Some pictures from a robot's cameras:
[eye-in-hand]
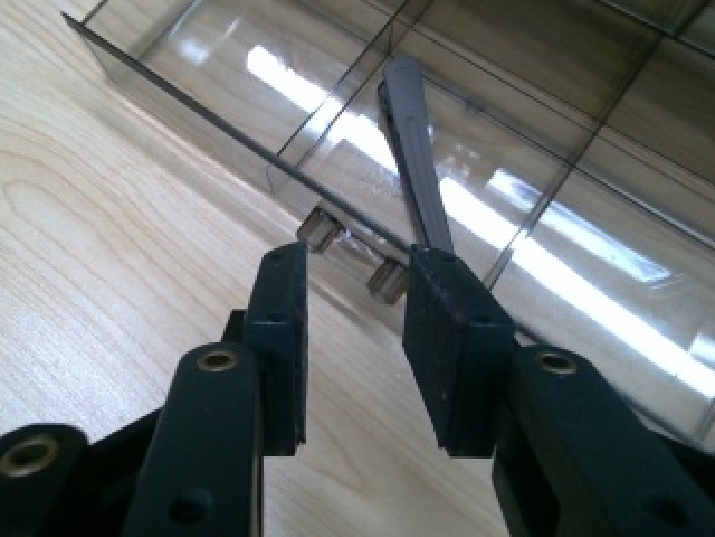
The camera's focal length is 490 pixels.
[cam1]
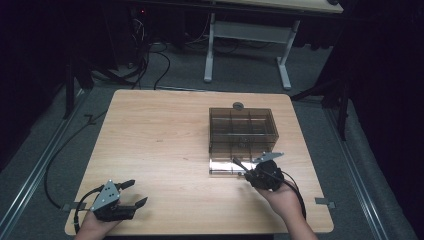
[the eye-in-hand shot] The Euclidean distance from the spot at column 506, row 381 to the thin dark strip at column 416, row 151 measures 102 mm.
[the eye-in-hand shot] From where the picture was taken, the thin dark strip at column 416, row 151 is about 161 mm away.
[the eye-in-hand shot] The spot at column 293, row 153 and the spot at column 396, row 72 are 44 mm apart.
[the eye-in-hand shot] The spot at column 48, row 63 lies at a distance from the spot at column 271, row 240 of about 110 mm.
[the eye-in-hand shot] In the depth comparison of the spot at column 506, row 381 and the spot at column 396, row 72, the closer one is the spot at column 506, row 381.
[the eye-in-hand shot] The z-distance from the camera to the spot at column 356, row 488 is 136 mm.
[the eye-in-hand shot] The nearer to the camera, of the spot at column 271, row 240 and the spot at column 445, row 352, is the spot at column 445, row 352.
